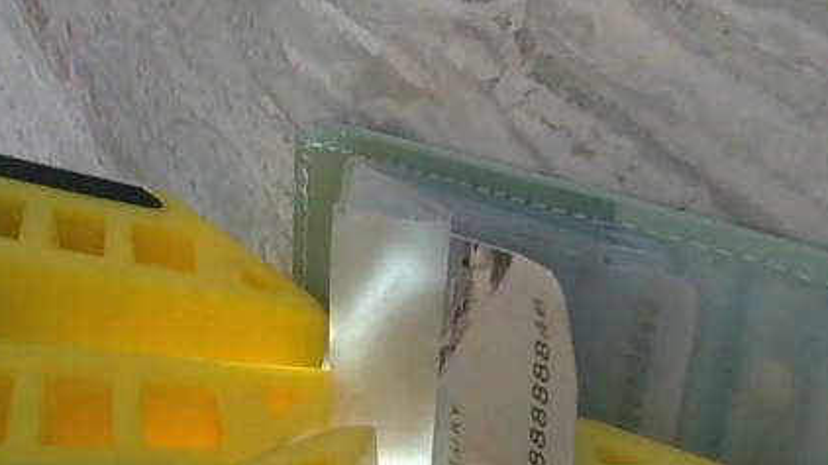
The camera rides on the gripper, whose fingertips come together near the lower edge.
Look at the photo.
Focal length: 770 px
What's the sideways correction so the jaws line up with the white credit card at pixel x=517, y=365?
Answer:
Right 0.6 centimetres.
